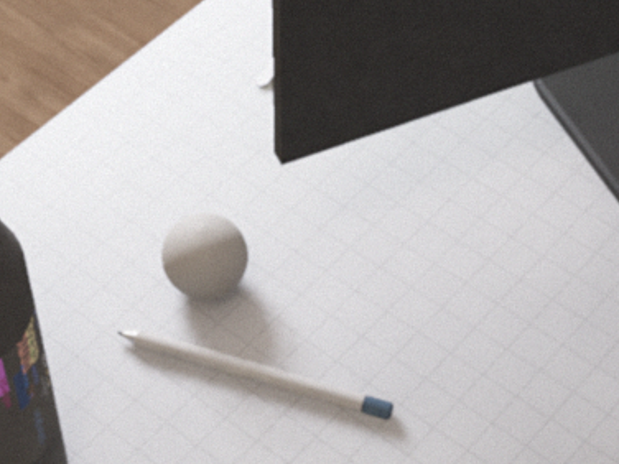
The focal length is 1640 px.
Camera-to-ball at (204, 255) range? (in cm) Reply in plain English. Looks like 72.9 centimeters.
How far from the camera would you say the spot at (69, 354) is? (in cm) Reply in plain English. Around 73.8 centimeters.
From where this photo was taken, how far away is the spot at (93, 175)? (in cm) Reply in plain English. Looks like 80.6 centimeters.
Estimate how far from the lens the spot at (33, 4) is. (in cm) Reply in plain English. Looks like 202.8 centimeters.
Range to the spot at (173, 259)? (in cm) Reply in plain English. It's roughly 73.3 centimeters from the lens.
I'd like the distance from the camera to the spot at (395, 122). (in cm) Reply in plain English. Close to 69.8 centimeters.
